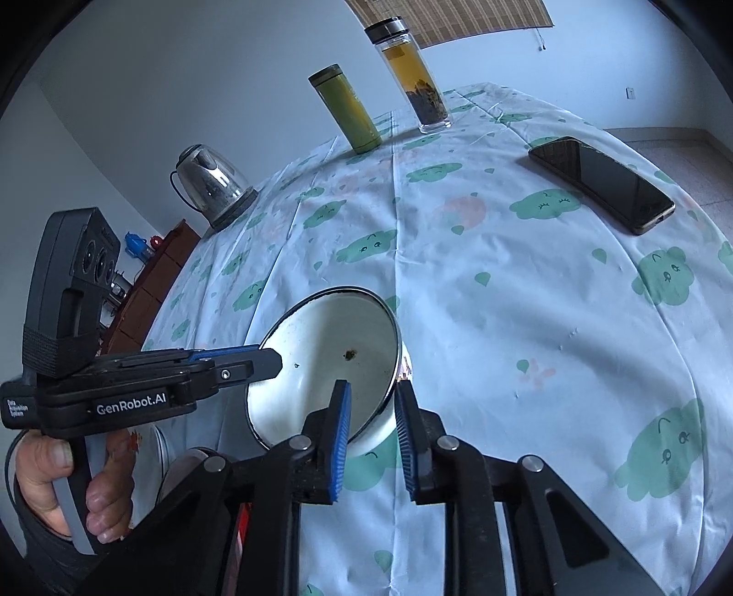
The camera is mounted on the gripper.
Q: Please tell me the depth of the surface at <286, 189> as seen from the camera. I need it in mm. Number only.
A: 549
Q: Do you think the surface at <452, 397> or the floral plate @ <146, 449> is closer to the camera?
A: surface at <452, 397>
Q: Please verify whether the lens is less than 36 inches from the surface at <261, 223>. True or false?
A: true
